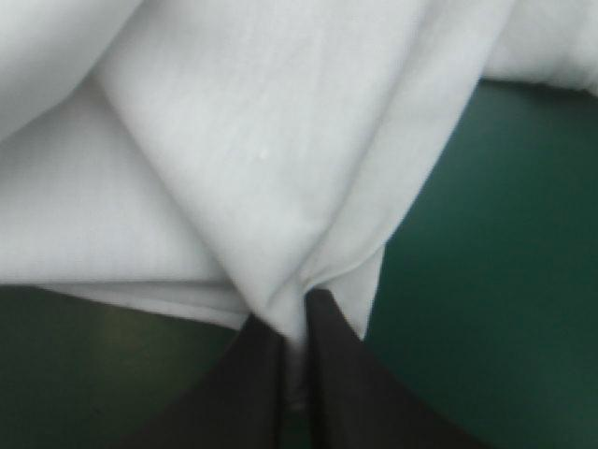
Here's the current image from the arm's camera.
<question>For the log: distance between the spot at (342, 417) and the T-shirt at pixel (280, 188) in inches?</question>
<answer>2.0</answer>
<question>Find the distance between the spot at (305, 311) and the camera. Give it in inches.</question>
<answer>4.1</answer>
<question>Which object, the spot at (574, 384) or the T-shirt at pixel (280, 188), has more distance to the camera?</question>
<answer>spot at (574, 384)</answer>
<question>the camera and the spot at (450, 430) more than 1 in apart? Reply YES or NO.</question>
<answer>YES</answer>
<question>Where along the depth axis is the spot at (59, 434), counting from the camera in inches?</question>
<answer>4.9</answer>
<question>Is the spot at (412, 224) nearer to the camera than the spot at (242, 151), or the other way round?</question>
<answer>spot at (242, 151)</answer>
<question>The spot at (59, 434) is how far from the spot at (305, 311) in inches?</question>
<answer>3.1</answer>
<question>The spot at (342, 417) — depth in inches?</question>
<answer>2.6</answer>
